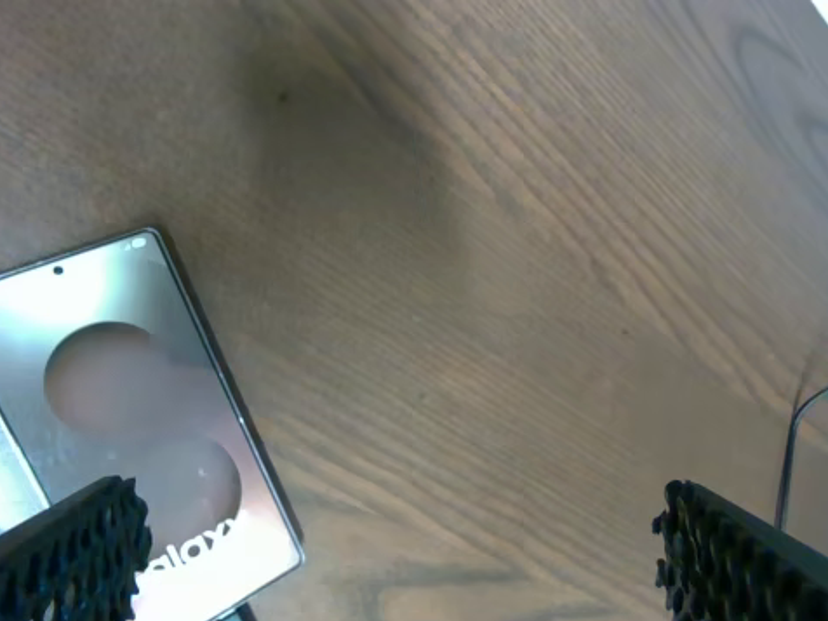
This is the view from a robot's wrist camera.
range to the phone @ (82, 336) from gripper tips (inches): 7.2
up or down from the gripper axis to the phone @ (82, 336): down
